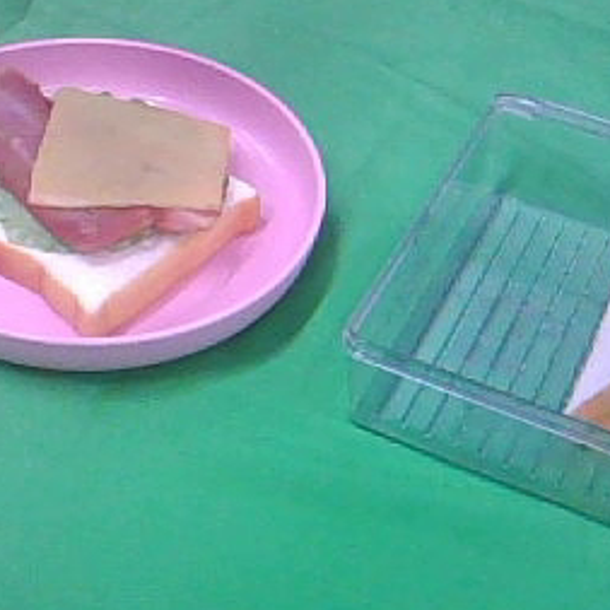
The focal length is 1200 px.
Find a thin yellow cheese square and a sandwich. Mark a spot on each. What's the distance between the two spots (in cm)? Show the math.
Thin yellow cheese square: pixel (109, 150), depth ≈ 52.3 cm
Sandwich: pixel (92, 198), depth ≈ 49.8 cm
Difference across the image ≈ 2.6 cm
Depth difference = 52.3 - 49.8 = 2.5 cm
Straight-line distance = √(difference across the image² + depth difference²) = √(2.6² + 2.5²) = 3.6 cm
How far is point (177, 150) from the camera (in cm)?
53.0
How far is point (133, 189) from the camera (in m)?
0.51
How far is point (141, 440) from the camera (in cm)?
46.0
